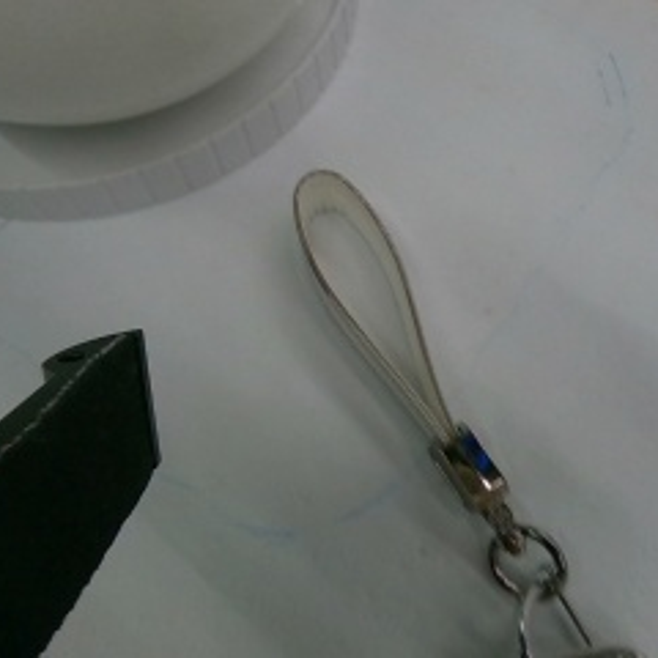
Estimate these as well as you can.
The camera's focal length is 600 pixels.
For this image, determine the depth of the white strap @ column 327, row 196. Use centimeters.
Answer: 16.7 cm
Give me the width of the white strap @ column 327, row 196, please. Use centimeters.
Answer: 2.0 cm
